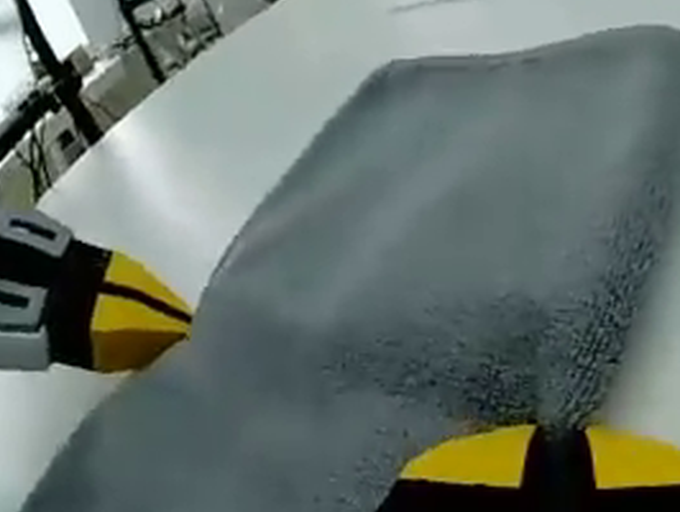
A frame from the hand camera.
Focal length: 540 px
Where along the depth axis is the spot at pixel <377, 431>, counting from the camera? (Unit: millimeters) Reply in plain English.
The distance from the camera to the spot at pixel <377, 431> is 140 mm.
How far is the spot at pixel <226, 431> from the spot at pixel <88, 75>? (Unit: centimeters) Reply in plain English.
The straight-line distance between the spot at pixel <226, 431> and the spot at pixel <88, 75> is 282.5 cm.
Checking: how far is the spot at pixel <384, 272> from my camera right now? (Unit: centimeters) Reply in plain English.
Looking through the camera, the spot at pixel <384, 272> is about 17.6 cm away.
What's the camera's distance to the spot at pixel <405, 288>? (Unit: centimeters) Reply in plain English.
Along the camera's viewing axis, the spot at pixel <405, 288> is 16.5 cm out.
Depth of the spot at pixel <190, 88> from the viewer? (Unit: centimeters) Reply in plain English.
Along the camera's viewing axis, the spot at pixel <190, 88> is 66.1 cm out.
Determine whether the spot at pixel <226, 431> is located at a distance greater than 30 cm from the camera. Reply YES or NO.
NO
